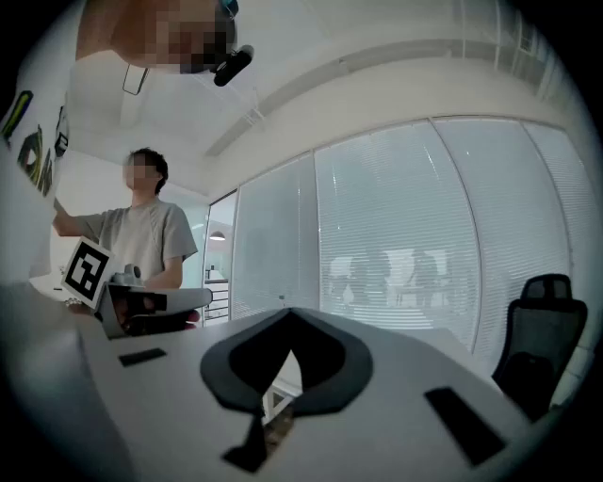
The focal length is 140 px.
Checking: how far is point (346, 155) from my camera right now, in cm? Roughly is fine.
111 centimeters
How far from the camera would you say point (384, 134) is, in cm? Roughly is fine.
95 centimeters
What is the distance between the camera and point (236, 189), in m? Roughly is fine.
1.87 meters
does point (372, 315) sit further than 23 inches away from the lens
yes
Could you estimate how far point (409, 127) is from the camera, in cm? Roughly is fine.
84 centimeters
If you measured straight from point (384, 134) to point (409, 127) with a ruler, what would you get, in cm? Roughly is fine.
23 centimeters
